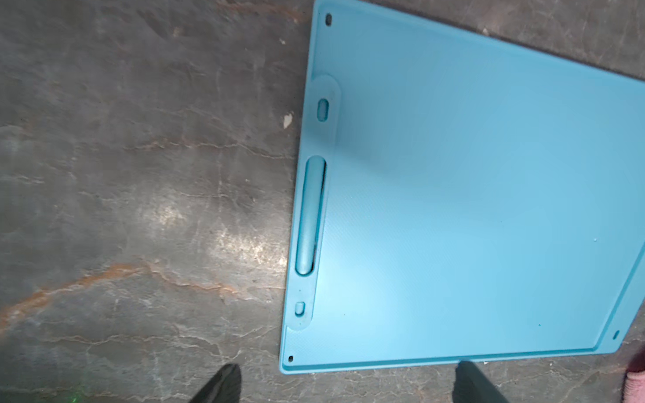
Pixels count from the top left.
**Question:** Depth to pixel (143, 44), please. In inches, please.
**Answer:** 5.1 in

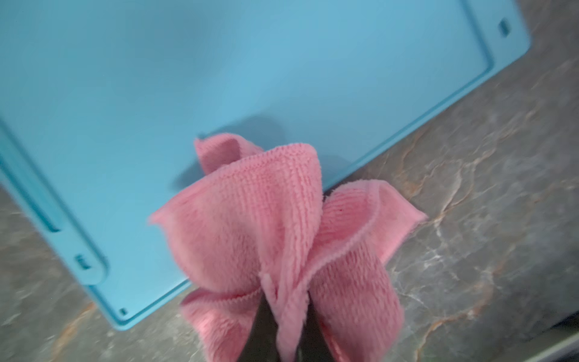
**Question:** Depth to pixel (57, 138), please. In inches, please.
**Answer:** 4.3 in

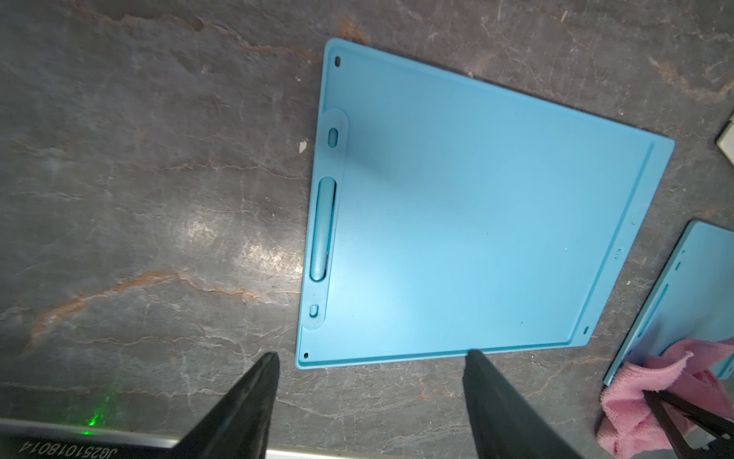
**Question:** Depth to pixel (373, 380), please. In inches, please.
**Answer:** 8.0 in

